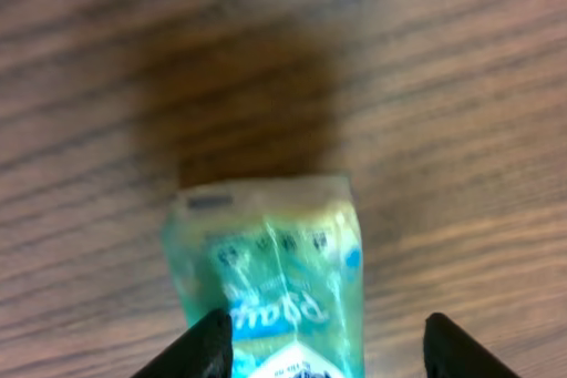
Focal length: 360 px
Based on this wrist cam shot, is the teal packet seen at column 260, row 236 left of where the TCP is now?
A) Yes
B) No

A) Yes

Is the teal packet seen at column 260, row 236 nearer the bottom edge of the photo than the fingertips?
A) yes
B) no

B) no

